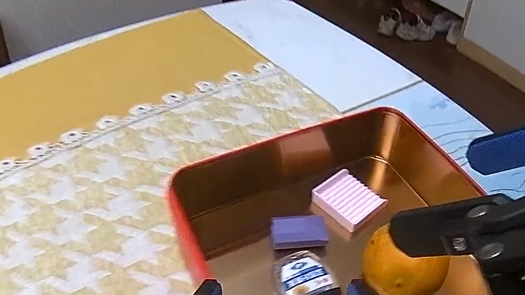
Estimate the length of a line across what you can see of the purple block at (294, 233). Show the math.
Physical size ~ 3.9 cm
Edges: (270, 235), (328, 231)
Size in the image = sqrt((328 - 270)**2 + (235 - 231)**2) = 58 px
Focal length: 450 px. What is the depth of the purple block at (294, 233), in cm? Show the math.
Depth = focal length * physical size / size in the image = 450 * 3.9 / 58 = 30.3 cm
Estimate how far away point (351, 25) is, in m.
2.11
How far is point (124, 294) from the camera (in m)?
0.28
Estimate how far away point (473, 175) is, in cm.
37.5
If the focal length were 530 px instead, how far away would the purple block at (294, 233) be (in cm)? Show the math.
Depth = focal length * physical size / size in the image = 530 * 3.9 / 58 = 35.6 cm
